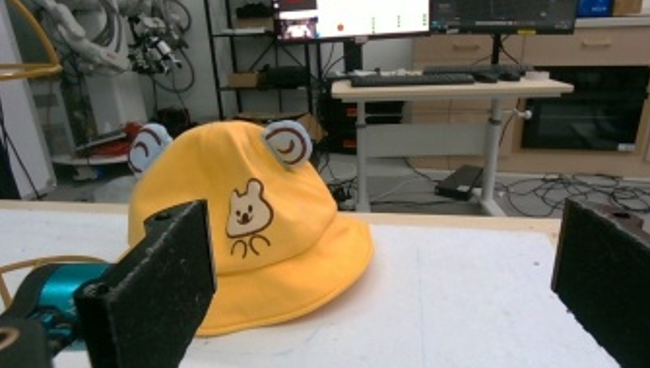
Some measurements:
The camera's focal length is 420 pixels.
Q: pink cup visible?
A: No
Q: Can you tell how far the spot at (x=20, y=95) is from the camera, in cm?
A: The depth is 221.4 cm.
